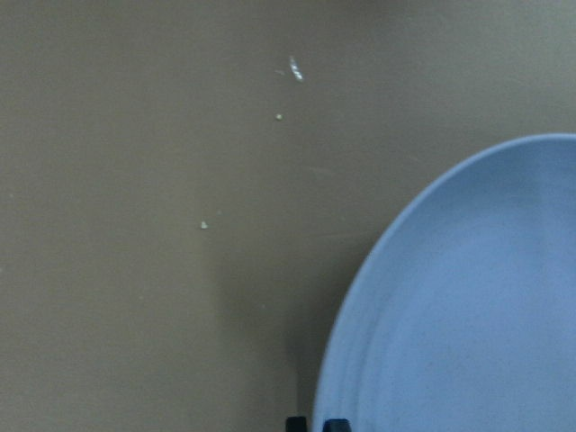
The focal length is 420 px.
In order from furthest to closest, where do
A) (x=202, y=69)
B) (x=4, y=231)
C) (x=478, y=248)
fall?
1. (x=478, y=248)
2. (x=202, y=69)
3. (x=4, y=231)

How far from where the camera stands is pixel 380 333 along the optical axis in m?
0.18

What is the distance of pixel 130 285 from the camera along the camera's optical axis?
165 mm

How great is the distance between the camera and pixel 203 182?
0.571ft

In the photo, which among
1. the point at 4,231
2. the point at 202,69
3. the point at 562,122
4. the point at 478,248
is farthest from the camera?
the point at 562,122

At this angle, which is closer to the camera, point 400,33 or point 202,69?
point 202,69

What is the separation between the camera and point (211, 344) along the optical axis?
174mm

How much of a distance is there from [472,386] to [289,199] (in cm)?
11.9

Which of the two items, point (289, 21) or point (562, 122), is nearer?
point (289, 21)

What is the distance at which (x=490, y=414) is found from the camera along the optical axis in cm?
19.0

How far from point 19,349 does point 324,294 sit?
12.2cm

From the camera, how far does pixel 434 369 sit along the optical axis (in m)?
0.19

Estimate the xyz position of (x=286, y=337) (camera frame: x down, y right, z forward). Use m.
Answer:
(0.052, -0.001, 0.184)

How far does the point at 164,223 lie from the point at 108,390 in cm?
6.8

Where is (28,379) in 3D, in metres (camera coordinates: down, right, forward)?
(0.060, -0.097, 0.155)

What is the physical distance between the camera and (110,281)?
164 mm

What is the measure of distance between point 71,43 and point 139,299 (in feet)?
0.34

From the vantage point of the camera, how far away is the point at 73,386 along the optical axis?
0.524 feet

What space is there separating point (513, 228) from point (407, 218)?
6.1 centimetres

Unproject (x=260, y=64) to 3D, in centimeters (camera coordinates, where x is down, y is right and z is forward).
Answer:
(-6.7, -1.2, 18.2)

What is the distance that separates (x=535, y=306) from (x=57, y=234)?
0.704 ft

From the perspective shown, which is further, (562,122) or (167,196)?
(562,122)

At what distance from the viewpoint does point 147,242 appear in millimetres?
167
